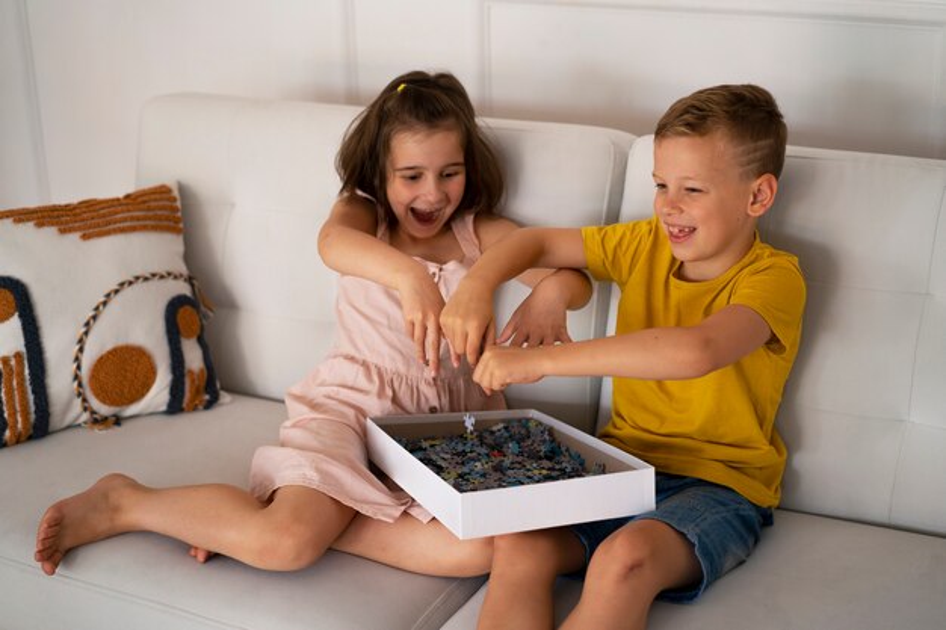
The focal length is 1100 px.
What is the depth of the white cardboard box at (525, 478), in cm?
149.4
